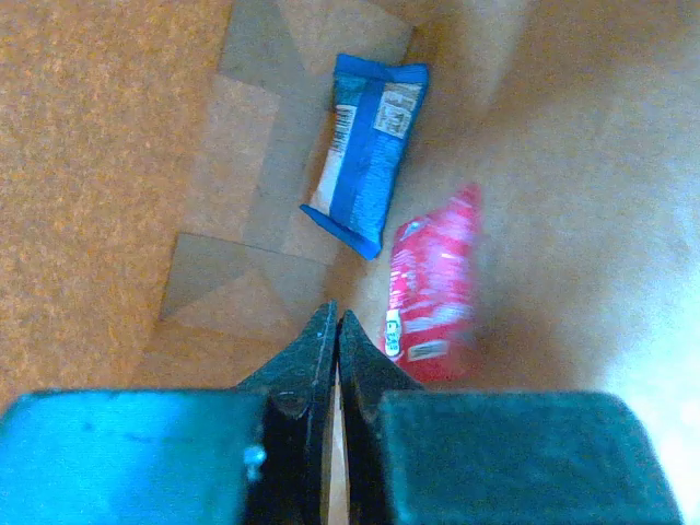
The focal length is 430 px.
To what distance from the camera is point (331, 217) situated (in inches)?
11.86

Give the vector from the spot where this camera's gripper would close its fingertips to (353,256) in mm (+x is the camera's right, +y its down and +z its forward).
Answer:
(11, -26, 174)

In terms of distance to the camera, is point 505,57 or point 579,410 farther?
point 505,57

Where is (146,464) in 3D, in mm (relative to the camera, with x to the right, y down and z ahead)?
(-14, 14, 30)

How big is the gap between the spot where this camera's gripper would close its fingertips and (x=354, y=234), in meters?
0.160

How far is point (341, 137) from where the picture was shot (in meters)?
0.289

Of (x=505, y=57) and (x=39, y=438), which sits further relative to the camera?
(x=505, y=57)

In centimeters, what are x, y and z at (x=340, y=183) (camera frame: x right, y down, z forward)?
(-0.1, -5.6, 29.1)

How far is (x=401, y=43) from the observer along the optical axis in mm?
302

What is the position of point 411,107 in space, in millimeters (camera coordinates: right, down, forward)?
(46, -104, 281)

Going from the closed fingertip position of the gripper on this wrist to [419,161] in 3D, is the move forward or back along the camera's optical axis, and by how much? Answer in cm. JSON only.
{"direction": "forward", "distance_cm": 12.8}

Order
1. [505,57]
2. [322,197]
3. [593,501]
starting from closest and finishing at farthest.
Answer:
[593,501]
[505,57]
[322,197]

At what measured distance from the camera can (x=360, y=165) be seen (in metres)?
0.286

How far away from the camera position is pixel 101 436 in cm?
3.2

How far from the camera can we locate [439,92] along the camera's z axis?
0.268 metres

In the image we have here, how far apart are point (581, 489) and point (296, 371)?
0.219ft

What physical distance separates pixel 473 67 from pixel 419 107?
0.042 m

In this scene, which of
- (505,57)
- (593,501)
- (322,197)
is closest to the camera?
(593,501)

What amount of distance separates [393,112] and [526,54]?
0.283ft

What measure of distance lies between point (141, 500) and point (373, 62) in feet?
0.995

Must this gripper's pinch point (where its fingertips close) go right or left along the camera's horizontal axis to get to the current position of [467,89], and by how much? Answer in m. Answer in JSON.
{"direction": "right", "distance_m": 0.076}

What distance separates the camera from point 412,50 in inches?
11.34

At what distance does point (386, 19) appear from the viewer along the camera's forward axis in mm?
298

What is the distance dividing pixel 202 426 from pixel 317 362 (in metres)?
0.065

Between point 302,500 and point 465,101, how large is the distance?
245 millimetres

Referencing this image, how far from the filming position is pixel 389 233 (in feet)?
0.967

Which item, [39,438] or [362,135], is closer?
[39,438]
